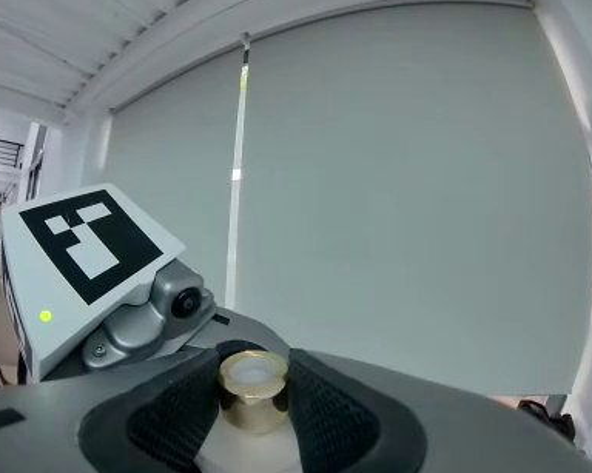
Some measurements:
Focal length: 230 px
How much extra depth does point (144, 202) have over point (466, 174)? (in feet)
2.4

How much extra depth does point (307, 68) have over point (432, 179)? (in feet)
0.7

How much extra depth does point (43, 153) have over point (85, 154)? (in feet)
2.4

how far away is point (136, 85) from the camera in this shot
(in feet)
5.5

